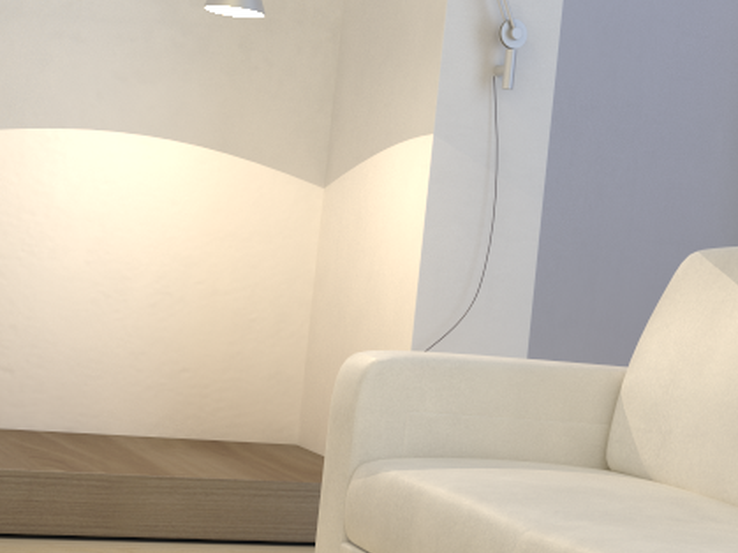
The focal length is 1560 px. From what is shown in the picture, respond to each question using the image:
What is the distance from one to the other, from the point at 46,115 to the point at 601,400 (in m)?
1.94

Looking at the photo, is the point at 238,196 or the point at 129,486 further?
the point at 238,196

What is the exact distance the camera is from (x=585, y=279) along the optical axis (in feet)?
21.4

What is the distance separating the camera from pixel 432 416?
307cm

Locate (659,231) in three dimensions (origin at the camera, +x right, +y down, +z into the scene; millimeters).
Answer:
(1234, -193, 6661)

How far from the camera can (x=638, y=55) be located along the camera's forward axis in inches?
259

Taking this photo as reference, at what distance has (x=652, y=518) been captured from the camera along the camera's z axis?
8.32 ft

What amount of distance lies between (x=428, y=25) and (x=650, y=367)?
140cm

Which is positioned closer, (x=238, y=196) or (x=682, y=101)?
(x=238, y=196)

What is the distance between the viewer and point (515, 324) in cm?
422

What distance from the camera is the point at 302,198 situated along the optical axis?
471 centimetres

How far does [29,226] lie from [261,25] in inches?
36.1

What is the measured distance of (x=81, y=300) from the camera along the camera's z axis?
4456 mm

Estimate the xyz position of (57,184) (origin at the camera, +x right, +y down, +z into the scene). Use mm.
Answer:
(-884, -262, 4404)

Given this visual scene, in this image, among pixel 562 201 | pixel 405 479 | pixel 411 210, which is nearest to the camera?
pixel 405 479

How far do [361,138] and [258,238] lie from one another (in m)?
0.45

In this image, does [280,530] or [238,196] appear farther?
[238,196]

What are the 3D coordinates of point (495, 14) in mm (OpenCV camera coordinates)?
(339, -699, 4151)

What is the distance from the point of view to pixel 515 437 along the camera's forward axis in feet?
10.3

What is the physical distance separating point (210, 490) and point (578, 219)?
2.99 meters

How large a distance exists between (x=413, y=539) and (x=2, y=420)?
6.61 ft

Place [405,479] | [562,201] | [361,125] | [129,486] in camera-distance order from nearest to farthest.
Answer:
[405,479] → [129,486] → [361,125] → [562,201]

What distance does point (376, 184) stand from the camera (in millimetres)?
4394
